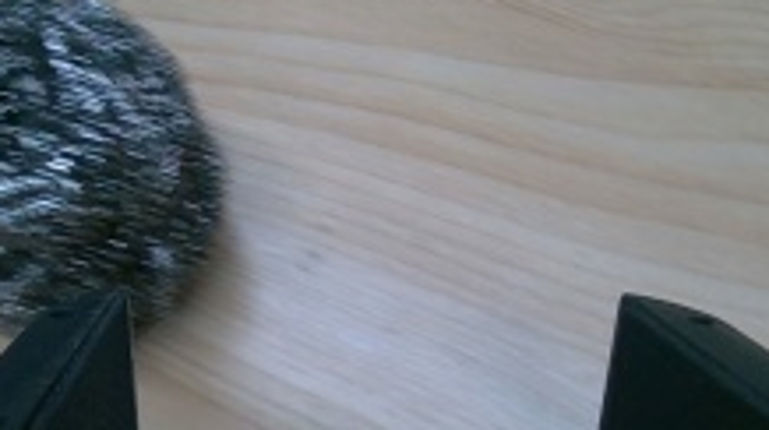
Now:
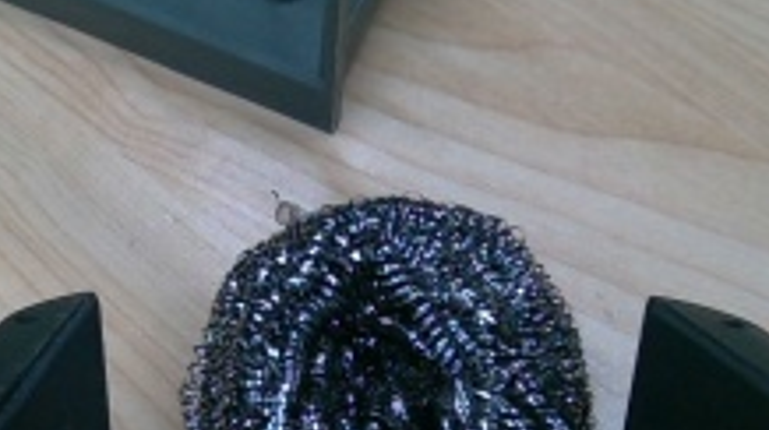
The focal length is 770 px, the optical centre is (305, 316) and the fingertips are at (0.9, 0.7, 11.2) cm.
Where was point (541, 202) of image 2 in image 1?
[225, 48]
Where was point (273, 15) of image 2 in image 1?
out of view
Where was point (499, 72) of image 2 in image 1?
out of view
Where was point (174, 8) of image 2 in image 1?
out of view
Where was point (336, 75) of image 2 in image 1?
out of view
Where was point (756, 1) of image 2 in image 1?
out of view
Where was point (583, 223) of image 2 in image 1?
[260, 56]
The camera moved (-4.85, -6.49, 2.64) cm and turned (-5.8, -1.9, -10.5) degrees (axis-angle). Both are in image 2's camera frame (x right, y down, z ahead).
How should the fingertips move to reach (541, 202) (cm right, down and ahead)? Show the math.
In image 1: (225, 48)
Lens distortion: small
Without the rotation = (225, 48) rotated by (5.8, 1.9, 10.5) degrees = (307, -50)
Shift in y = -50 - 202 = -252 px
Pixels from centre = -50 - 316 = -366 px
Depth = (focal length * move down - pixels from centre * move ahead) / shift = (770 * (-6.49) - (-366) * 2.64) / (-252) = (-4997.3 - (-966.24)) / (-252) = -4031.06 / (-252) = 16.0 cm
Right of the camera = (x - centre x) * depth / focal length = (541 - 305) * 16.0 / 770 = 4.9 cm
Down from the camera = (y - centre y) * depth / focal length = (202 - 316) * 16.0 / 770 = -2.4 cm
Offset = (right, down, depth) - fingertips = (4.9, -2.4, 16.0) - (0.9, 0.7, 11.2) = (4.0, -3.1, 4.8) cm
Would the fingertips close on that exact spot? no
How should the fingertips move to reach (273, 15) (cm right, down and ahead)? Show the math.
In image 1: out of view, so can't triangulate
Estimated depth ~ 16.0 cm
Right of the camera = (x - centre x) * depth / focal length = (273 - 305) * 16.0 / 770 = -0.7 cm
Down from the camera = (y - centre y) * depth / focal length = (15 - 316) * 16.0 / 770 = -6.3 cm
Offset = (right, down, depth) - fingertips = (-0.7, -6.3, 16.0) - (0.9, 0.7, 11.2) = (-1.6, -7.0, 4.8) cm
Would the fingertips close on that exact spot? no
